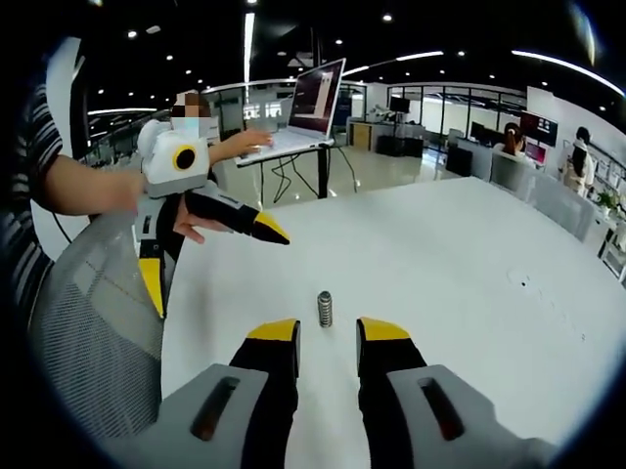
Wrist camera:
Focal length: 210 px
the surface at (325, 179) depth estimate - 31.6 in
greater camera distance (the surface at (359, 118), the surface at (418, 392)) - The surface at (359, 118)
more remote of the surface at (497, 213) and the surface at (469, 132) - The surface at (469, 132)
d(the surface at (325, 179), the surface at (312, 118)) - 10.8 in
farthest of the surface at (312, 118) and the surface at (488, 185) - The surface at (488, 185)
measured distance the surface at (418, 392) to the surface at (359, 118) - 243.0 in
measured distance the surface at (469, 132) to the surface at (488, 185) - 184.2 in
